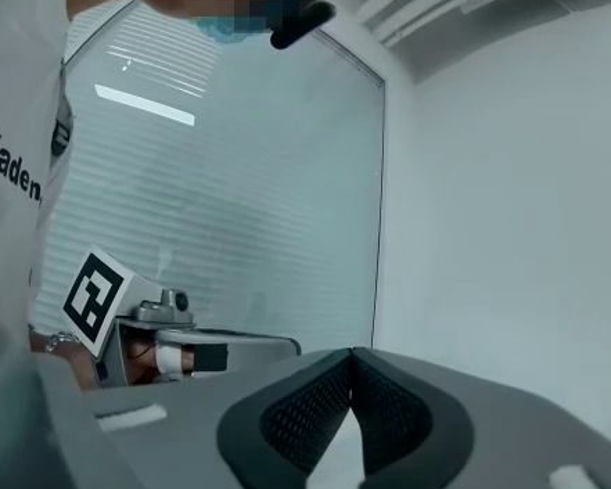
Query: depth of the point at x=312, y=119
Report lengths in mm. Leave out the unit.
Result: 703
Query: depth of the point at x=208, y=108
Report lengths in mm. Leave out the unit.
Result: 541
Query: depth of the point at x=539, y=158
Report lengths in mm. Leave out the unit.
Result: 461
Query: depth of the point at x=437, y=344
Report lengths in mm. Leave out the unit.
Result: 711
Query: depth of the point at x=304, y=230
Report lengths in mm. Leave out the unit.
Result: 655
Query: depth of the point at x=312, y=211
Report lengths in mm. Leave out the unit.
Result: 675
